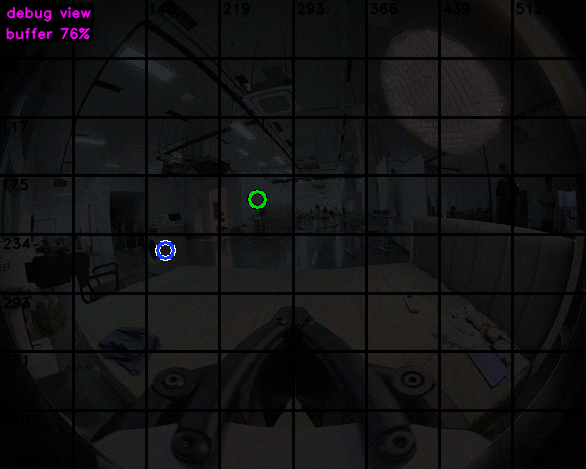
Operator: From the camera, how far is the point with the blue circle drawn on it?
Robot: That's 2.30 meters.
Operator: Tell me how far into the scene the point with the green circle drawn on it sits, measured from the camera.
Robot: The point with the green circle drawn on it sits about 7.78 meters away.
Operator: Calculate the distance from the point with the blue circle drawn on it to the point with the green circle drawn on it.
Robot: 5.80 meters or so.
